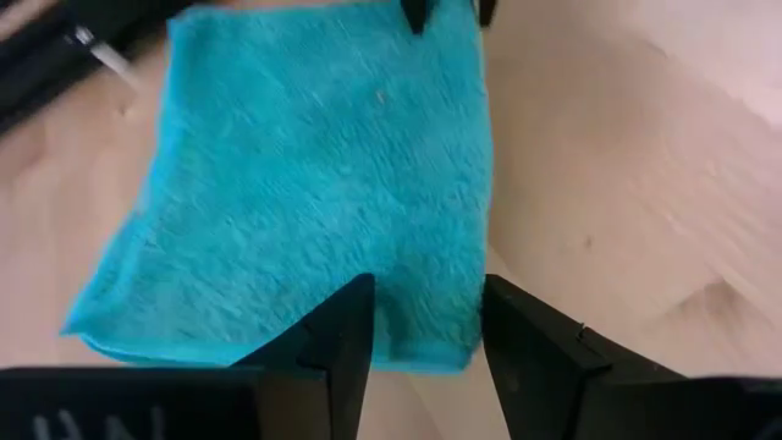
where's the teal towel at (319, 181) from the tool tip, lateral vertical and depth
(Unit: centimetres)
left: 3.6 cm, then up: 2.2 cm, then forward: 3.7 cm
